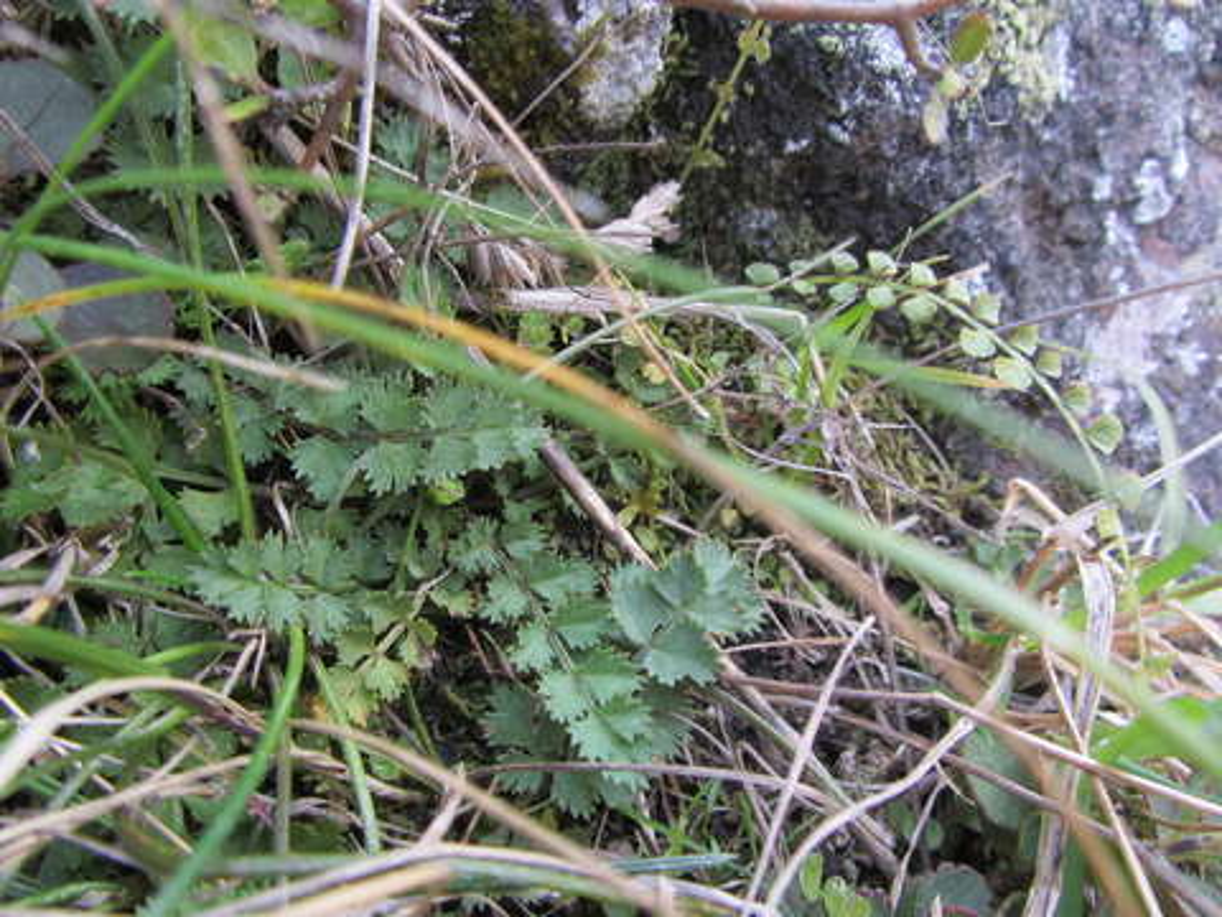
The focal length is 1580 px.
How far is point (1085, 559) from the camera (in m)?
0.177
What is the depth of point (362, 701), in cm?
15.9
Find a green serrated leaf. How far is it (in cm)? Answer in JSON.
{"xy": [98, 495], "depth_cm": 15.6}
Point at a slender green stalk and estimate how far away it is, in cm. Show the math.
Pixel: (212, 332)
Edges: (182, 67), (248, 536)
Size in the image = sqrt((248 - 182)^2 + (536 - 67)^2) = 474 px
True size ≈ 4.7 cm
Depth = focal length * true size / size in the image = 1580 * 4.7 / 474 = 15.7 cm
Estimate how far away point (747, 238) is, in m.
0.199
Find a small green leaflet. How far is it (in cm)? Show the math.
Pixel: (686, 612)
Edges: (632, 640), (747, 579)
Size in the image = sqrt((747 - 632)^2 + (640 - 579)^2) = 130 px
True size ≈ 1.4 cm
Depth = focal length * true size / size in the image = 1580 * 1.4 / 130 = 17.0 cm
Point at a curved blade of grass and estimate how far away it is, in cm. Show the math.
Pixel: (352, 762)
Edges: (316, 658), (380, 852)
Size in the image = sqrt((380 - 316)^2 + (852 - 658)^2) = 204 px
True size ≈ 1.9 cm
Depth = focal length * true size / size in the image = 1580 * 1.9 / 204 = 14.7 cm
